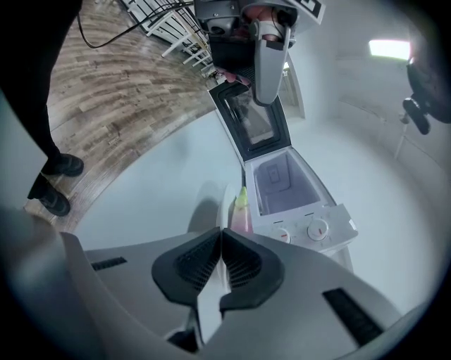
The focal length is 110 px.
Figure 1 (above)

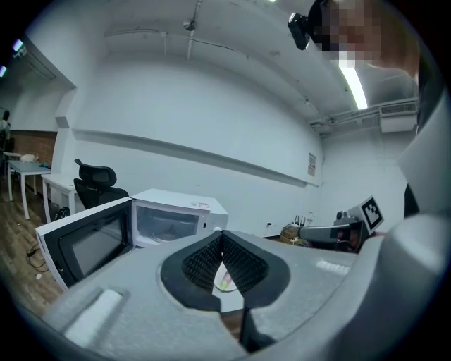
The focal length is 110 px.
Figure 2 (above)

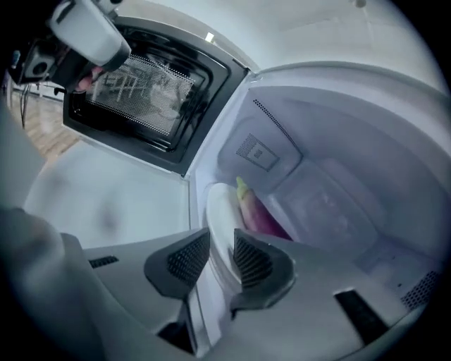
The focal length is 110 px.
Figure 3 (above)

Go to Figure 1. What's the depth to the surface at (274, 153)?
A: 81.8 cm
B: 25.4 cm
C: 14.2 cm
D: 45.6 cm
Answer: D
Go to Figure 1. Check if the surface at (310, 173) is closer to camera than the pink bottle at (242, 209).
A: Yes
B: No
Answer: B
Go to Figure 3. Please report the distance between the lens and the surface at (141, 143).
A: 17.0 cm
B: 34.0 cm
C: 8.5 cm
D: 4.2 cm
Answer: A
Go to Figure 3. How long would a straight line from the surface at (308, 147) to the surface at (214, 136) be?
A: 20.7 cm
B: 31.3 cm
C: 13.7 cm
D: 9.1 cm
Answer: A
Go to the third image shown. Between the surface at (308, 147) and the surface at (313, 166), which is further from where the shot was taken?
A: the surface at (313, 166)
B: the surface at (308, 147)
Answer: A
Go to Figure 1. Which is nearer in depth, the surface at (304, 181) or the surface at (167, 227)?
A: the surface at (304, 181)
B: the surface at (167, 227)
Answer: B
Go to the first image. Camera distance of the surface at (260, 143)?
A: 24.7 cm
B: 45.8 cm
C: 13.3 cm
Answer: B
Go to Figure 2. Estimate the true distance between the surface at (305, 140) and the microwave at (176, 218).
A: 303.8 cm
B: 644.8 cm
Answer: A
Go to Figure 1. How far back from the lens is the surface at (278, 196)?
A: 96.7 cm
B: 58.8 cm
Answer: B
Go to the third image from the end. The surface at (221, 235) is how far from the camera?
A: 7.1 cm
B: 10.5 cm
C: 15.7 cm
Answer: B
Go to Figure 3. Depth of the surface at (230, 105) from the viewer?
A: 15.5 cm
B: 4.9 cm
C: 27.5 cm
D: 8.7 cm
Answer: A
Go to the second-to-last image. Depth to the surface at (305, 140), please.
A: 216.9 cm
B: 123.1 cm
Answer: A
